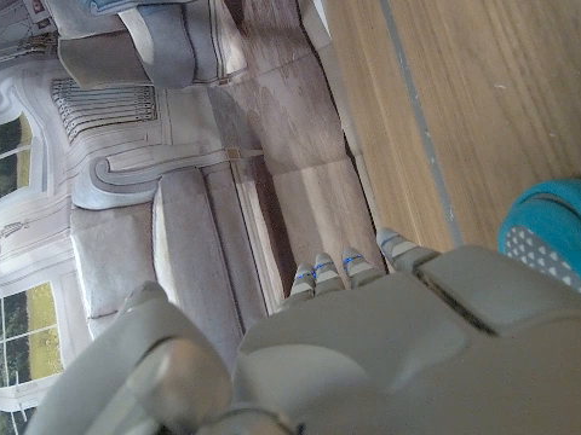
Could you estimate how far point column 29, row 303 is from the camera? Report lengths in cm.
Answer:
48 centimetres
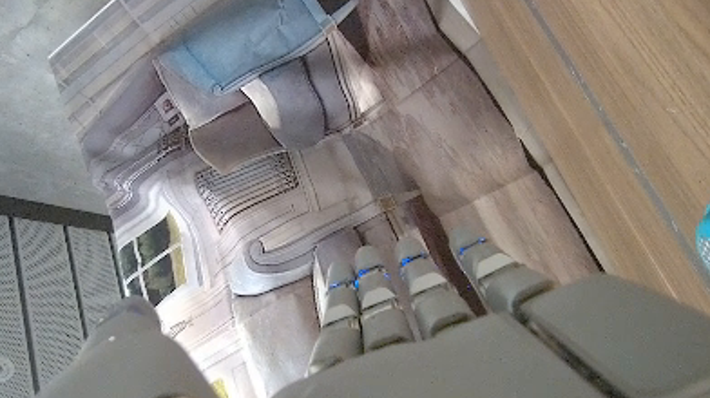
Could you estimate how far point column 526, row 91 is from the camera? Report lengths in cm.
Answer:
60 centimetres
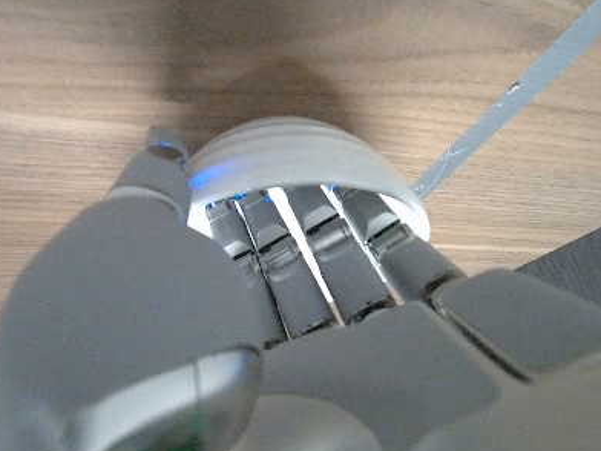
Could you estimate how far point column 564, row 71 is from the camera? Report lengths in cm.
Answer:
19 centimetres
